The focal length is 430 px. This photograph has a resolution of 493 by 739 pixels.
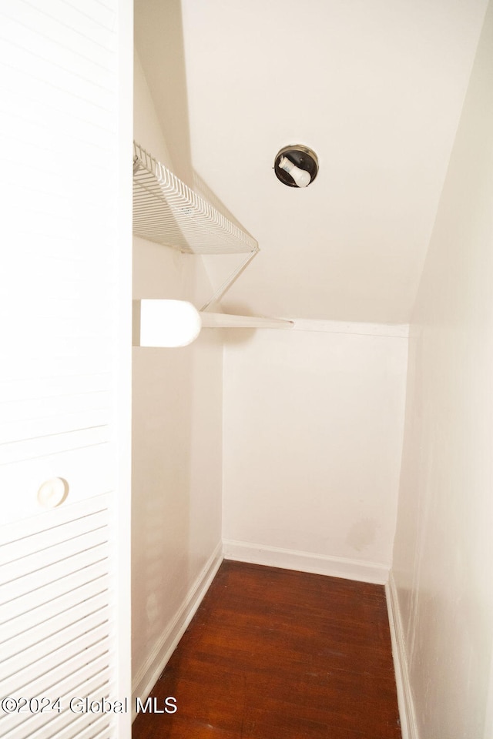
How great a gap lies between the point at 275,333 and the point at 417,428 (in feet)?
3.24

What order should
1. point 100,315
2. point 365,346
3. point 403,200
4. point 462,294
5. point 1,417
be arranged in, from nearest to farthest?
point 1,417
point 100,315
point 462,294
point 403,200
point 365,346

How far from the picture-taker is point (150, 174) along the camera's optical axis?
96 centimetres

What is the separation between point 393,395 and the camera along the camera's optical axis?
2.39 meters

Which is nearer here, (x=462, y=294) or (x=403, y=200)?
(x=462, y=294)

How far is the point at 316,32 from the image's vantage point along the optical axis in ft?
3.86

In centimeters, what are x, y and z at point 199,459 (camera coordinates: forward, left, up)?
(223, 25, -47)

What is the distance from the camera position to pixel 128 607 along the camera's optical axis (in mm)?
897

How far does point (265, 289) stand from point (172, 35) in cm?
115

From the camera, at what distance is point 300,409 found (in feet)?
8.29

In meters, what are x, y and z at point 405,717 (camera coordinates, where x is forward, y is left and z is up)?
(1.55, -0.58, -1.27)

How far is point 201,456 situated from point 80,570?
1.45 metres

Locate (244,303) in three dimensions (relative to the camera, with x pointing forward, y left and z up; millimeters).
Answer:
(2357, 11, 363)

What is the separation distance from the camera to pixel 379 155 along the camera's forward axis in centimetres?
144

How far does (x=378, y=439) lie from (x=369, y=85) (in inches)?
68.7

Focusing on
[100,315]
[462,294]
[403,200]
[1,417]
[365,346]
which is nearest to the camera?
[1,417]

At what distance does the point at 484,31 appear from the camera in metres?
1.08

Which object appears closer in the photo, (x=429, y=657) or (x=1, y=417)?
(x=1, y=417)

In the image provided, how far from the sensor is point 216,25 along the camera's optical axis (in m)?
1.19

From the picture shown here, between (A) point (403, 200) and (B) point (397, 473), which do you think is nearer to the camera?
(A) point (403, 200)

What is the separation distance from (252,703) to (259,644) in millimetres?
304

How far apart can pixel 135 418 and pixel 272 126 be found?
109cm

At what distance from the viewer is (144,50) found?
4.19ft
